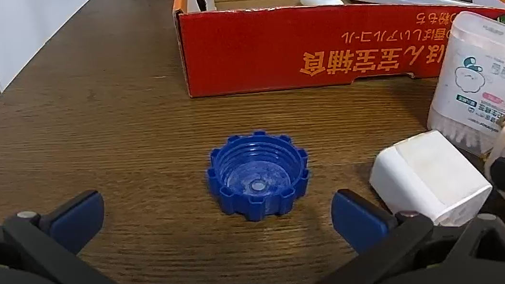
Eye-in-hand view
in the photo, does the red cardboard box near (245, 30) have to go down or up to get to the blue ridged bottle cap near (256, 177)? down
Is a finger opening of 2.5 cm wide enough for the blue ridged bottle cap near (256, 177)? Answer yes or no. no
